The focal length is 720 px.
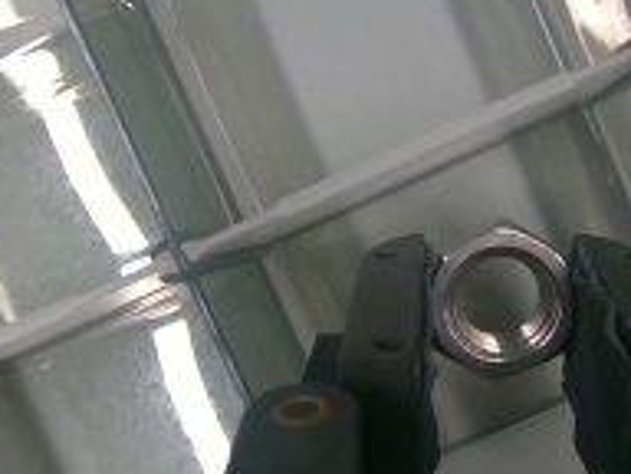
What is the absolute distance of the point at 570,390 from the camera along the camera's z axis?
9.3 centimetres

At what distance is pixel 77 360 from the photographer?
0.133m

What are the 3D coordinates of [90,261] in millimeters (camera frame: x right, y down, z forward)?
(-38, 4, 132)

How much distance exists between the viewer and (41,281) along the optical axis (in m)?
0.133

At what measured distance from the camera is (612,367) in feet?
0.254

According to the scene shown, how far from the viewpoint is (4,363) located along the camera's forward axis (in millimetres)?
135

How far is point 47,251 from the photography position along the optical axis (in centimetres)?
13.3

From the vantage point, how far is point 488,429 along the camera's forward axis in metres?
0.124

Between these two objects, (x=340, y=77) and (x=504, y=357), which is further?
(x=340, y=77)

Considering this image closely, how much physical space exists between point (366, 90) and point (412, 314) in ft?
0.175

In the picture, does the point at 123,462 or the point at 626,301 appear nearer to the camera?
the point at 626,301

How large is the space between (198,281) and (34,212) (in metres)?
0.031

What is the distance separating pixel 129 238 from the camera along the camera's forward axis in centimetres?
13.1

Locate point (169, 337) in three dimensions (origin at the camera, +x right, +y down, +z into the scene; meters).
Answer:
(-0.025, 0.018, 0.131)

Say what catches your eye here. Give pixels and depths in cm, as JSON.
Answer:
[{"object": "hex nut", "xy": [497, 301], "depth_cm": 11.2}]

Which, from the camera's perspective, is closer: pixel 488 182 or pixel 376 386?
pixel 376 386

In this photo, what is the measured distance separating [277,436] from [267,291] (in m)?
0.061
